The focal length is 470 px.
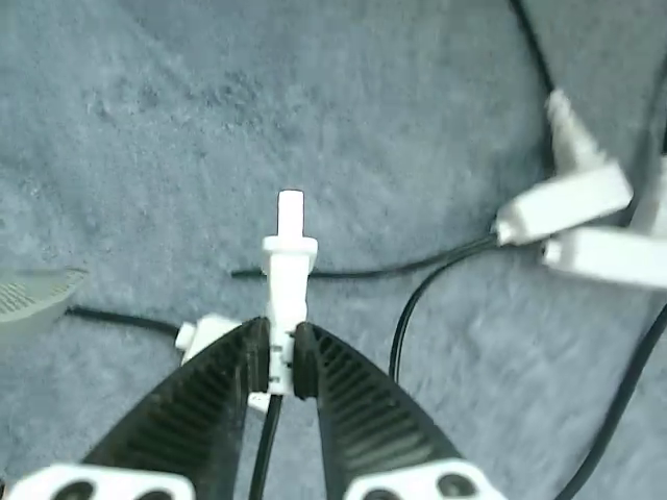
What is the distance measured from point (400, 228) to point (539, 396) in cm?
11.2

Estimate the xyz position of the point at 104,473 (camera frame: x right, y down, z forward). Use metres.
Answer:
(-0.034, 0.035, 0.074)

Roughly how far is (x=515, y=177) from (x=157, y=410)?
20.4 cm

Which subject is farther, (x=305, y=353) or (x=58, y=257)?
(x=58, y=257)

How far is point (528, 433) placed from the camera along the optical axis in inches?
9.62

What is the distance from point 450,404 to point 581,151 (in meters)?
0.14

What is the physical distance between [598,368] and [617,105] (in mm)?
132

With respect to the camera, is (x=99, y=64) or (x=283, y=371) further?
(x=99, y=64)

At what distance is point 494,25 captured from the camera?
0.24 meters

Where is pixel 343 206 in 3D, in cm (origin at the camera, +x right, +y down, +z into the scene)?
(0.9, -2.1, 24.3)

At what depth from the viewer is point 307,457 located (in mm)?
248

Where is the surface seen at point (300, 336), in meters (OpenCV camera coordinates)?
(-0.007, 0.023, 0.122)

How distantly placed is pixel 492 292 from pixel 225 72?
0.585 ft

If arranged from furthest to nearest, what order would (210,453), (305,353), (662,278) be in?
(662,278), (305,353), (210,453)

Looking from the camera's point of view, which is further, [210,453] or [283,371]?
[283,371]

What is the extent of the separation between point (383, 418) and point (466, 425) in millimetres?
176

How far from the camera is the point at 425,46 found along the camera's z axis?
23.8 centimetres

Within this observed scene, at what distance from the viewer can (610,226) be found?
0.23 meters

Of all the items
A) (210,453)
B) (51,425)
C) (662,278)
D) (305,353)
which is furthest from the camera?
(51,425)

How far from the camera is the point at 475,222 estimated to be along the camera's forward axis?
239 millimetres

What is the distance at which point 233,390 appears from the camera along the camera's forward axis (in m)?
0.10

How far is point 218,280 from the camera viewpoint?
248 millimetres

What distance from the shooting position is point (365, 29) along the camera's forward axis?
0.24 m
